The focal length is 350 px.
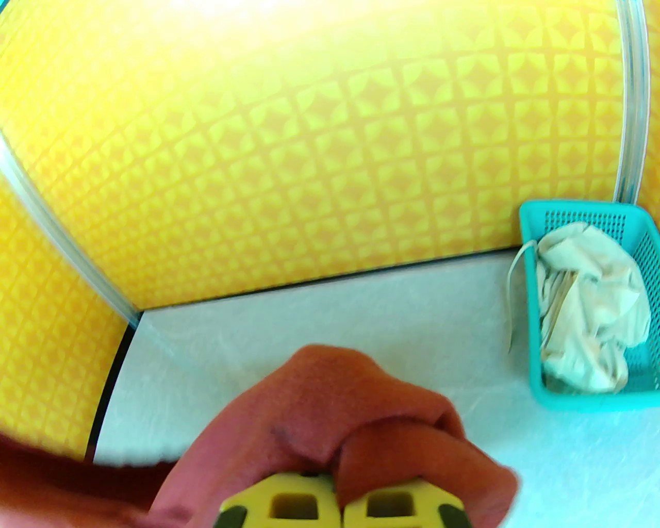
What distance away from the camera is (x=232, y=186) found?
541 millimetres

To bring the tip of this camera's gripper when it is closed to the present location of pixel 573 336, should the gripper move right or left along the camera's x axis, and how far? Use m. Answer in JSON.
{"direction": "right", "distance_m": 0.284}

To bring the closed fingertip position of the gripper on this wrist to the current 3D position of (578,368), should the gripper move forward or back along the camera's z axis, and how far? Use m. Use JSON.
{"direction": "forward", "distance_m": 0.230}

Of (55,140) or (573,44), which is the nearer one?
(573,44)

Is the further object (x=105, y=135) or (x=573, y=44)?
(x=105, y=135)

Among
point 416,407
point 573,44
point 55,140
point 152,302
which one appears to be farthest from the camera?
point 152,302

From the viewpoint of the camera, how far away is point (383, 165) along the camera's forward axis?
495 mm

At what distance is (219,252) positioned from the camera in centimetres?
65.1

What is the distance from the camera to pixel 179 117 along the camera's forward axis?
44.8 centimetres

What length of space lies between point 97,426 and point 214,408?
1.367 ft

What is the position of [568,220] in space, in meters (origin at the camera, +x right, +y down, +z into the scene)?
(0.402, -0.103, 0.474)

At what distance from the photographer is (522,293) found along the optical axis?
1.654 feet

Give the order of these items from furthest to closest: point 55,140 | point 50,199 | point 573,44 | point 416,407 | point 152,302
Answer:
point 152,302 > point 50,199 > point 55,140 > point 573,44 > point 416,407

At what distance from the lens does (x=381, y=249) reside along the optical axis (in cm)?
61.5

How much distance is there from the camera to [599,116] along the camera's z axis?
36.2 centimetres

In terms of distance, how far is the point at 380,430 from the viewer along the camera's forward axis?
83 mm

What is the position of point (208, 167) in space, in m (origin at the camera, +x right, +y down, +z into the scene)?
(-0.199, -0.185, 0.514)

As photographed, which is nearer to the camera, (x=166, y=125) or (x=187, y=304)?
(x=166, y=125)

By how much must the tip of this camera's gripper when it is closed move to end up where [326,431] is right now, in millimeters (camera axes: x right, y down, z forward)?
(-3, -11, -7)

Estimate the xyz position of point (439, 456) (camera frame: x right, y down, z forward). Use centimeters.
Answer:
(2.7, 4.3, 7.5)

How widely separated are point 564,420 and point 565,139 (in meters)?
0.418

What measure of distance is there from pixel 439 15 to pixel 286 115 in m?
0.258

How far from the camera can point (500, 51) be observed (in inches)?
13.25

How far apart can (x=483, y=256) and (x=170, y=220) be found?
58.4cm

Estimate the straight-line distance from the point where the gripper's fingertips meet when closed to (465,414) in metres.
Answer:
0.396

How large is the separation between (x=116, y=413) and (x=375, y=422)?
0.756 m

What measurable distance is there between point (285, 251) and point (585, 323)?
0.510 m
